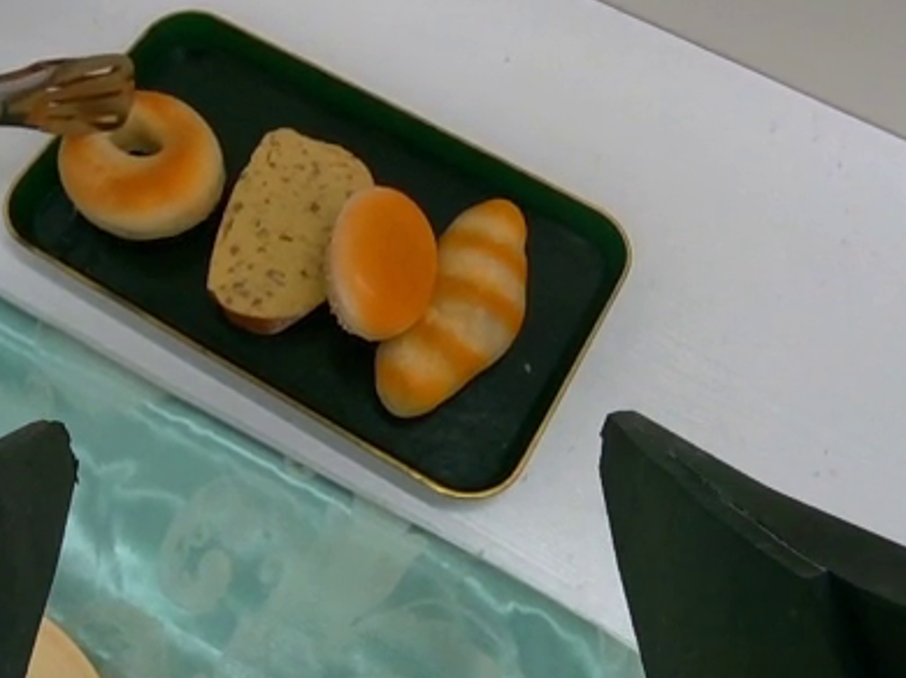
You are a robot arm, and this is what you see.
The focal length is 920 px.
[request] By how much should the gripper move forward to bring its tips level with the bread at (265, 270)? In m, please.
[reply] 0.246 metres
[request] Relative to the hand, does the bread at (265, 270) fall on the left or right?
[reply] left
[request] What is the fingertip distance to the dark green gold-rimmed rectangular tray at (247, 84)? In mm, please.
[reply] 443 millimetres
